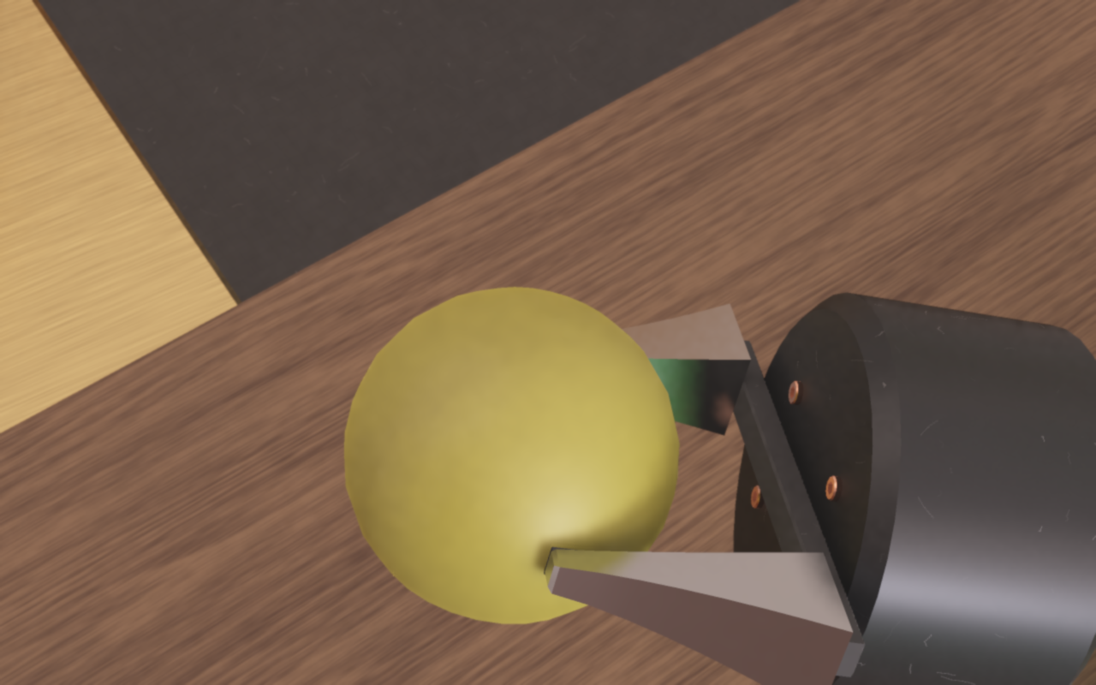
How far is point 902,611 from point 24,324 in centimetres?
91.0

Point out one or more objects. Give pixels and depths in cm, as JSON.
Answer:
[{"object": "ball", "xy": [508, 449], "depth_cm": 39.6}]

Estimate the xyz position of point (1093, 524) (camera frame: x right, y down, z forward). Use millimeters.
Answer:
(105, 35, 412)

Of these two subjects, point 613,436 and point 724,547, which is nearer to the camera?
point 613,436

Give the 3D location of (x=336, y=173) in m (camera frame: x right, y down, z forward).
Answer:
(-0.187, -0.150, 1.908)

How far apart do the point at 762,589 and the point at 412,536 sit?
2.61 inches

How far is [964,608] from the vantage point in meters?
0.41

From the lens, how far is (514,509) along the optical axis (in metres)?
0.40

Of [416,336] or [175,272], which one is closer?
[416,336]

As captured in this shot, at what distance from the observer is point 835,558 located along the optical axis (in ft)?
1.37

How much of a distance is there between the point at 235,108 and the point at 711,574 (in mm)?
1569

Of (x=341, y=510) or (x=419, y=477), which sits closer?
(x=419, y=477)

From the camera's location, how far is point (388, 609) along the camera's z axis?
2.252 ft

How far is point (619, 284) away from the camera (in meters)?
0.77

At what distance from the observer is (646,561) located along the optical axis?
400 millimetres

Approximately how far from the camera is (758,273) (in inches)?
31.10

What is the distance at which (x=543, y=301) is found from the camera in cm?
41.7
